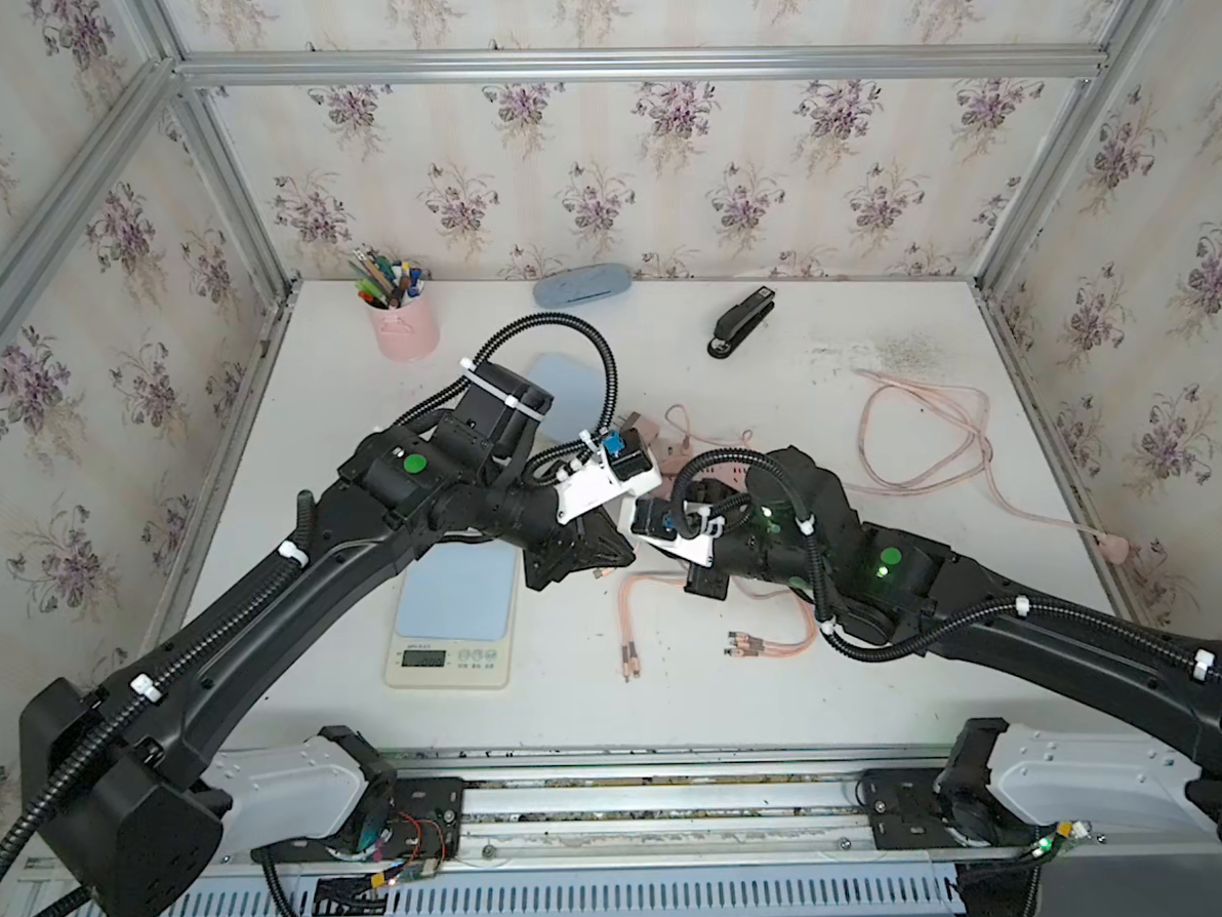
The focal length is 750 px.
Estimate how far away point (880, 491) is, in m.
0.976
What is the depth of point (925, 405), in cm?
106.1
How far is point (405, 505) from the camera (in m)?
0.490
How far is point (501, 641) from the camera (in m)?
0.834
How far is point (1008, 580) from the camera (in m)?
0.527
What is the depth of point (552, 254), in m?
1.220
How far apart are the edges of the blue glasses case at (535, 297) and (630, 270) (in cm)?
15.7
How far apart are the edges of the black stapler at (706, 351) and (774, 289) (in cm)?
14.9
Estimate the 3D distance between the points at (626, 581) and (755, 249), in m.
0.597
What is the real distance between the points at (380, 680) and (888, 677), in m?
0.557
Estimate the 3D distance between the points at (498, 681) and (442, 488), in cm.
41.3
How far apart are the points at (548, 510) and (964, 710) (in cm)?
54.1
